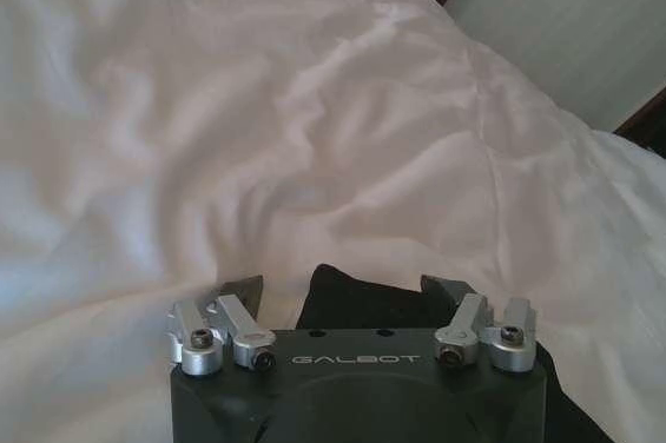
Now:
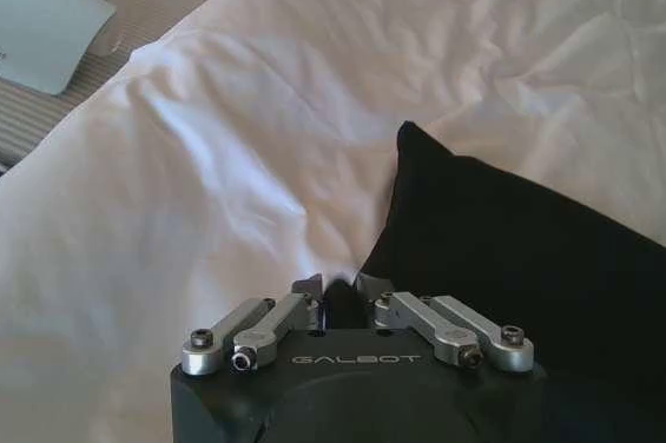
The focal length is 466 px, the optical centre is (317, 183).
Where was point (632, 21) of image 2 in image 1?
[495, 149]
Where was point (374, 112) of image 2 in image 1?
out of view
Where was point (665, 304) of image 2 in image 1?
out of view
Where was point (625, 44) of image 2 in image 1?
[489, 178]
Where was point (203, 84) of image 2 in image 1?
out of view
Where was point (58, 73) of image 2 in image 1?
out of view
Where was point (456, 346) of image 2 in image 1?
moved
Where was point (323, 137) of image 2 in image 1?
out of view
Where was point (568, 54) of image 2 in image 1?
[417, 179]
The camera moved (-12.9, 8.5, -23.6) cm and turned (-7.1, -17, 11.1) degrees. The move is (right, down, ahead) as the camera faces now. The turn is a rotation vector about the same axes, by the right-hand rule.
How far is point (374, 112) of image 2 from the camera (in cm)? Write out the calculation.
Same point in image 1: out of view, so can't triangulate
Depth by eye ~ 40.5 cm
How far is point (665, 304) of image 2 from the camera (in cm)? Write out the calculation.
Same point in image 1: out of view, so can't triangulate
Depth by eye ~ 29.8 cm
